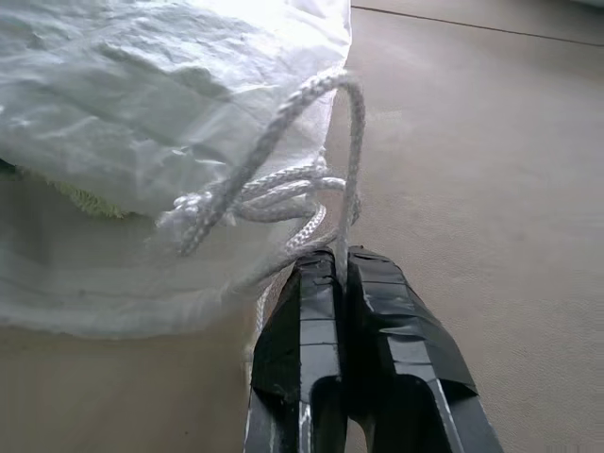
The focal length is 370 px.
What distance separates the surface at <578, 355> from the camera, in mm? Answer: 114
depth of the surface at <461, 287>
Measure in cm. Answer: 12.9
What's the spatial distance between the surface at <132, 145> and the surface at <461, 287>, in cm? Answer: 11.2
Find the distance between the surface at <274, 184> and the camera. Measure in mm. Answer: 79
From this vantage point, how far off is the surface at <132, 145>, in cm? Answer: 8.8
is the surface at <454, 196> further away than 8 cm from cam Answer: yes
